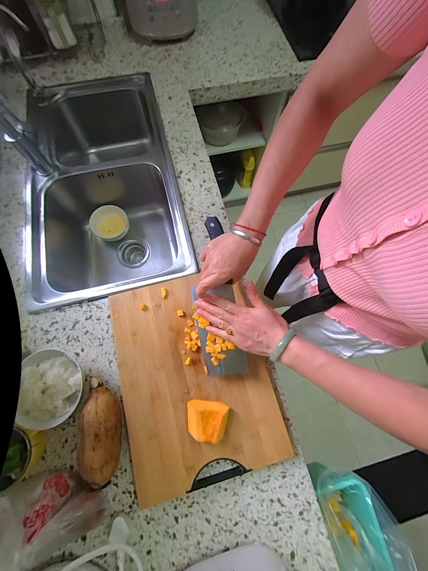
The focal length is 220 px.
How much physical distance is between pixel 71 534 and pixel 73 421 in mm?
163

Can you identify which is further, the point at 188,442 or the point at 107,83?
the point at 107,83

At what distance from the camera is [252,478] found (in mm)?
415

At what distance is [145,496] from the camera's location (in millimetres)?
383

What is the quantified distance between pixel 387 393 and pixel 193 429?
31.0cm

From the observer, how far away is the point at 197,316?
16.47 inches

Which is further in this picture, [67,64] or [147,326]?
[67,64]

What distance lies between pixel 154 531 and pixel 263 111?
144.7 centimetres

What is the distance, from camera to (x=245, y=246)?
365mm

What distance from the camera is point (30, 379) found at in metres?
0.389

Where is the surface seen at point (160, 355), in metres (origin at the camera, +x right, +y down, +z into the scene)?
(-0.111, 0.145, 0.452)

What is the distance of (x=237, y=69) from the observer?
0.760 metres

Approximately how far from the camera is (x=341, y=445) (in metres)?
1.105

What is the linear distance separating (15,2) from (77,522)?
1231 mm

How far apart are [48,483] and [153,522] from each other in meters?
0.197

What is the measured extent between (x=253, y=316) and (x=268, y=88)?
2.890 feet

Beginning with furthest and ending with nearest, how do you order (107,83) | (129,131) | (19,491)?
1. (129,131)
2. (107,83)
3. (19,491)

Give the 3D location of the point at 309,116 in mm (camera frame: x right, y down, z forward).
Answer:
(129, -229, 294)

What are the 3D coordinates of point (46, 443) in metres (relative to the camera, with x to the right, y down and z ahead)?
(-0.322, 0.304, 0.417)

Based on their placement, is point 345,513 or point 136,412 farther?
point 345,513

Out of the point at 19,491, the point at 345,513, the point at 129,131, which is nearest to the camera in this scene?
the point at 19,491

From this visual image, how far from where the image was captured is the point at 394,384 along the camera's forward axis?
284 millimetres

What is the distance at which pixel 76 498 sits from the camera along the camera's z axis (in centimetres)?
36.6
